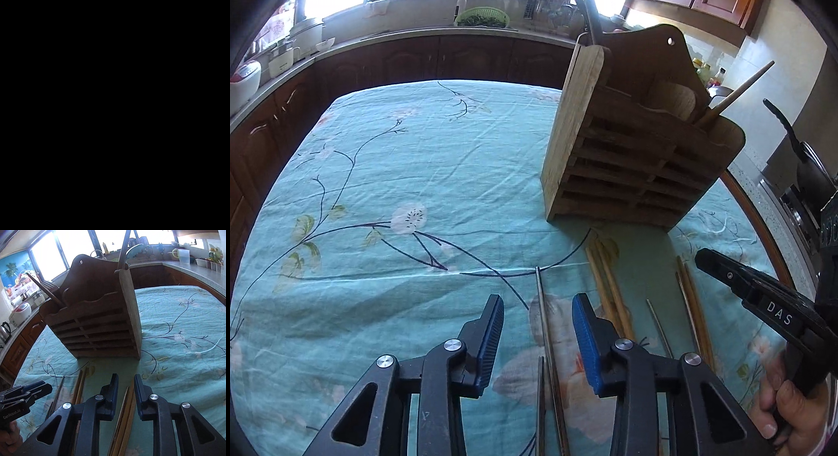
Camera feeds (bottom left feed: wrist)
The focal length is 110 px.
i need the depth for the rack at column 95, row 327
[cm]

It's roughly 14.7 centimetres from the lens.

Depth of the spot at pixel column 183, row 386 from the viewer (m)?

Estimated at 0.116 metres.

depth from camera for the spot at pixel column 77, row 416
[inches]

It's roughly 2.5 inches from the lens.

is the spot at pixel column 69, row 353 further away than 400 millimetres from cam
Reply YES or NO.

NO

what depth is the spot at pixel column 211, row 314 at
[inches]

Estimated at 7.2 inches.

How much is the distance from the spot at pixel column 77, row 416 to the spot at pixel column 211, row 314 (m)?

It's about 0.333 metres.

